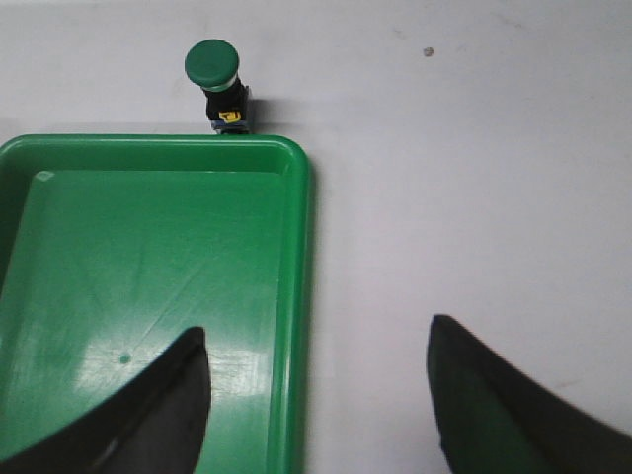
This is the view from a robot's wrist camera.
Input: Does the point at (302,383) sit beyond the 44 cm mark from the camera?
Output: No.
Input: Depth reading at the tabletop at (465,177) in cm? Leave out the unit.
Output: 37.6
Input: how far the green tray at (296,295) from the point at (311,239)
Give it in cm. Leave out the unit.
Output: 5.4
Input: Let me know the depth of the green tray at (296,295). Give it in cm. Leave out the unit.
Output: 32.9
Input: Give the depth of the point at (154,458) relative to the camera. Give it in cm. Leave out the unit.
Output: 8.0
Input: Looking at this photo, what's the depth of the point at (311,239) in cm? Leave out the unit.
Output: 36.7
